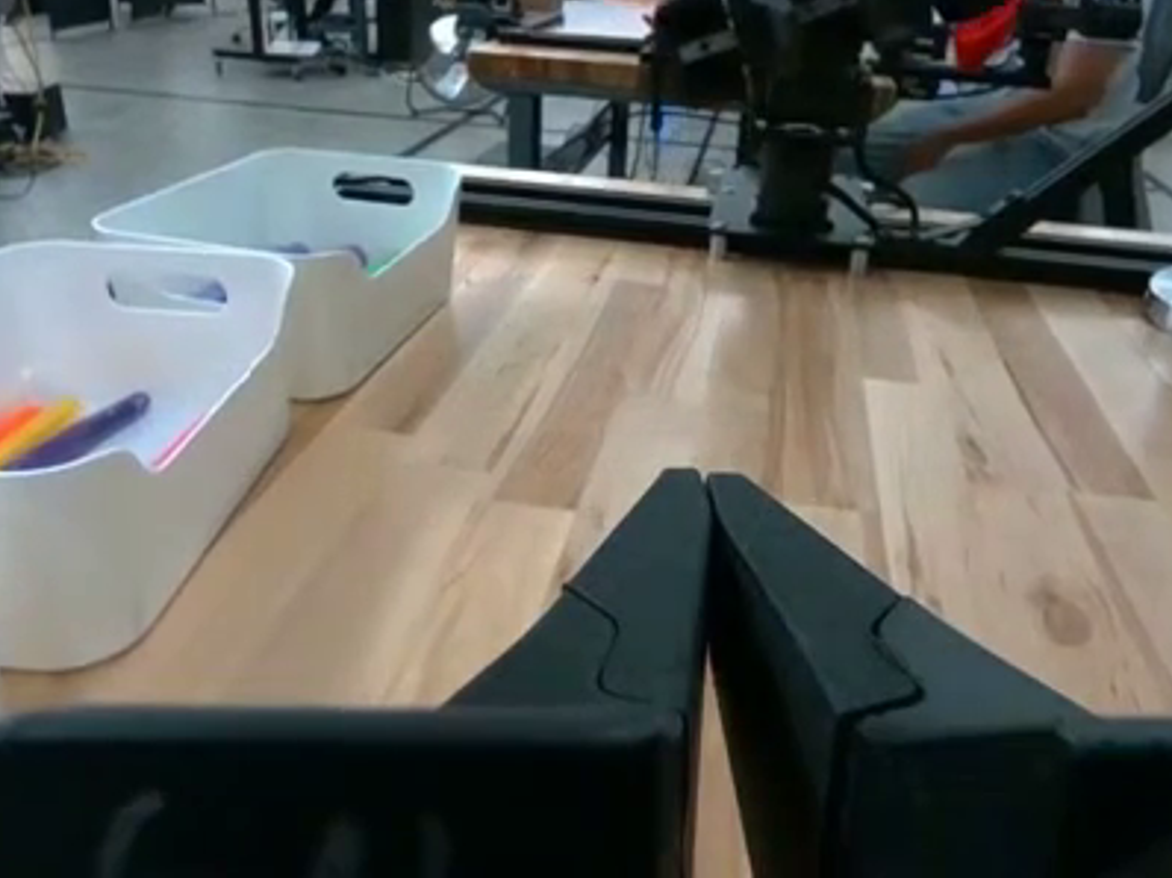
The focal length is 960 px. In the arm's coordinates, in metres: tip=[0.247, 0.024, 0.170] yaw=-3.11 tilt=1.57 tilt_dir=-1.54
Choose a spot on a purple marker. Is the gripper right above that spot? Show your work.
Purple marker: at (113, 419)
Spot straight below the gripper: below the image
Offset right in the image ≈ -0.245 m
Offset up in the image ≈ 0.308 m
Image right, in the arm's axes = (cos(yaw), sin(yaw)) = (cos(-3.11), sin(-3.11)) = (-1.000, -0.032)
Image up, in the arm's axes = (-sin(yaw), cos(yaw)) = (0.032, -1.000)
Move = offset right × image right + offset up × image up = -0.245 × (-1.000, -0.032) + 0.308 × (0.032, -1.000) = (0.255, -0.300) m
New position = tip + move = (0.247, 0.024) + (0.255, -0.300) = (0.502, -0.276) m
Length of the move = √(0.255² + (-0.300)²) = 0.394 m
Lined up (within 0.02 m)? 0.394 ≥ 0.02, so no
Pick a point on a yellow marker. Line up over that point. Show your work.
Yellow marker: at (48, 422)
Spot straight below the gripper: below the image
Offset right in the image ≈ -0.270 m
Offset up in the image ≈ 0.299 m
Image right, in the arm's axes = (cos(yaw), sin(yaw)) = (cos(-3.11), sin(-3.11)) = (-1.000, -0.032)
Image up, in the arm's axes = (-sin(yaw), cos(yaw)) = (0.032, -1.000)
Move = offset right × image right + offset up × image up = -0.270 × (-1.000, -0.032) + 0.299 × (0.032, -1.000) = (0.280, -0.290) m
New position = tip + move = (0.247, 0.024) + (0.280, -0.290) = (0.527, -0.266) m
Length of the move = √(0.280² + (-0.290)²) = 0.403 m
Lined up before the move (within 0.02 m)? 0.403 ≥ 0.02, so no
